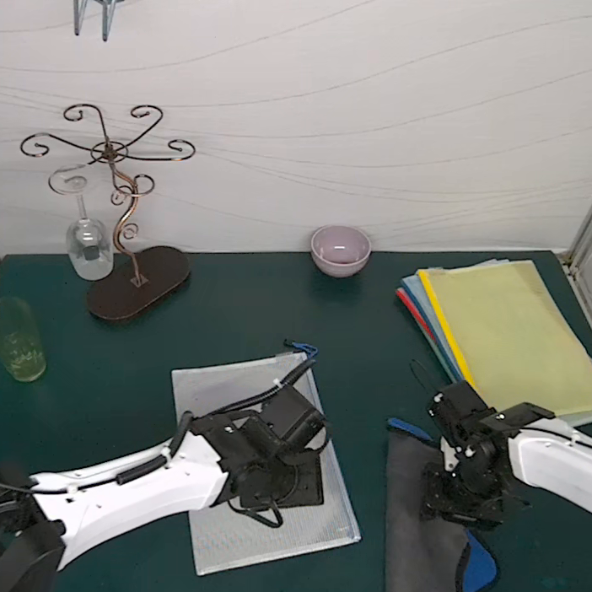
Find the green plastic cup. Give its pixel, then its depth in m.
(9, 328), 1.009 m
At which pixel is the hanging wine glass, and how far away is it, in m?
(88, 255), 0.995 m
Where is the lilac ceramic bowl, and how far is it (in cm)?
(337, 252), 121.4 cm
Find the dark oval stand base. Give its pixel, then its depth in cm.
(141, 283), 118.5 cm
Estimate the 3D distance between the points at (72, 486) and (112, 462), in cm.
5.0
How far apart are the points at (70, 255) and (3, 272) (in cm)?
36.2
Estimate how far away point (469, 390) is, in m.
0.757
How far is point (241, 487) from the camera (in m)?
0.613
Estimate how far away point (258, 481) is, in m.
0.631
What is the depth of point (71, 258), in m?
0.960
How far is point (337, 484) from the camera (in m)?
0.939
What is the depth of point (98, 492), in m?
0.490
